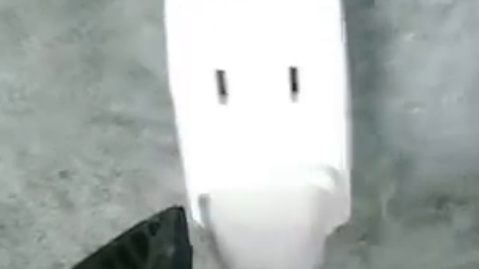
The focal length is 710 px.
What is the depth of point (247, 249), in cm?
11.4
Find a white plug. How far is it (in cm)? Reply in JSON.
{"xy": [253, 11], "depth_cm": 11.1}
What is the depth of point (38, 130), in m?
0.148
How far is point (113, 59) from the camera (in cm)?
13.9
